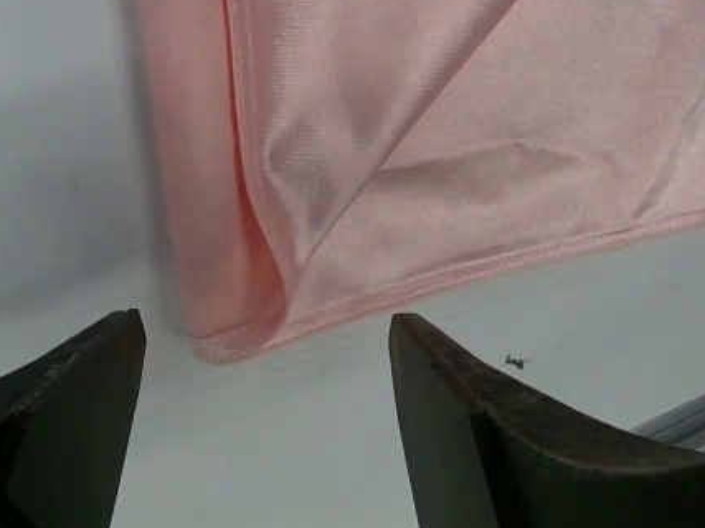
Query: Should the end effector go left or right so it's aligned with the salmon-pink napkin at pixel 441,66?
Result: right
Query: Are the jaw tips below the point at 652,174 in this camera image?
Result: yes
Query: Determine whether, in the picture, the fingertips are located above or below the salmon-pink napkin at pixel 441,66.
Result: below
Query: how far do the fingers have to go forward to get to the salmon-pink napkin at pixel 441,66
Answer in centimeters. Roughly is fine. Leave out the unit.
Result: 9
